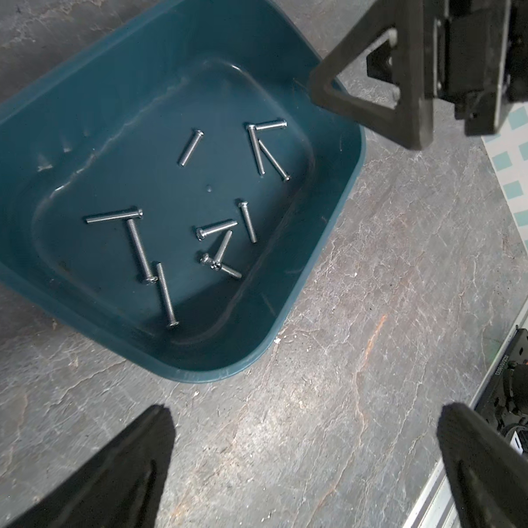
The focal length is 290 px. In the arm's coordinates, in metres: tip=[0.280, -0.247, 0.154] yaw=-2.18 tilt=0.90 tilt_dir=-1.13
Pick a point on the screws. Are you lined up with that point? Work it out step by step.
Screws: at (166, 294)
Going straight down, the gripper lands at: (195, 380)
Offset right in the image: about -0.027 m
Offset up in the image: about 0.054 m
Image right, in the arm's axes = (cos(yaw), sin(yaw)) = (cos(-2.18), sin(-2.18)) = (-0.572, -0.820)
Image up, in the arm's axes = (-sin(yaw), cos(yaw)) = (0.820, -0.572)
Move = offset right * image right + offset up * image up = -0.027 * (-0.572, -0.820) + 0.054 * (0.820, -0.572) = (0.060, -0.009) m
New position = tip + move = (0.280, -0.247) + (0.060, -0.009) = (0.340, -0.256) m
Length of the move = sqrt(0.060^2 + (-0.009)^2) = 0.061 m
Lined up (within 0.02 m)? 0.061 >= 0.02, so no
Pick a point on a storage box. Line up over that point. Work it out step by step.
Storage box: at (3, 183)
Going straight down, the gripper lands at: (195, 380)
Offset right in the image: about -0.108 m
Offset up in the image: about 0.093 m
Image right, in the arm's axes = (cos(yaw), sin(yaw)) = (cos(-2.18), sin(-2.18)) = (-0.572, -0.820)
Image up, in the arm's axes = (-sin(yaw), cos(yaw)) = (0.820, -0.572)
Move = offset right * image right + offset up * image up = -0.108 * (-0.572, -0.820) + 0.093 * (0.820, -0.572) = (0.138, 0.035) m
New position = tip + move = (0.280, -0.247) + (0.138, 0.035) = (0.418, -0.212) m
Length of the move = sqrt(0.138^2 + 0.035^2) = 0.142 m
Lined up already (within 0.02 m)? 0.142 >= 0.02, so no
